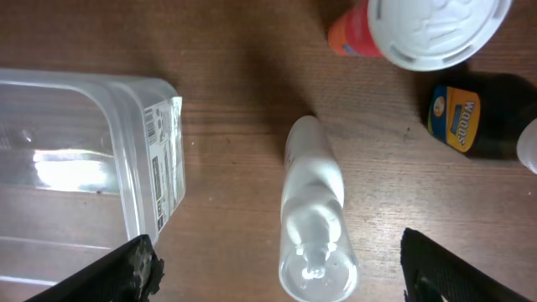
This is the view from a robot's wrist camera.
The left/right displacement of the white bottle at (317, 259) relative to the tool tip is 20 millimetres right.
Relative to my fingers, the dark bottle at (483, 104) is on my right.
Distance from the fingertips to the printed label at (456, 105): 153 millimetres.
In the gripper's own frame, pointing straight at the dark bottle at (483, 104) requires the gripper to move up.
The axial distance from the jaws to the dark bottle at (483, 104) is 72 millimetres.
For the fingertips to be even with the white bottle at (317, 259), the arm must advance 5 millimetres.
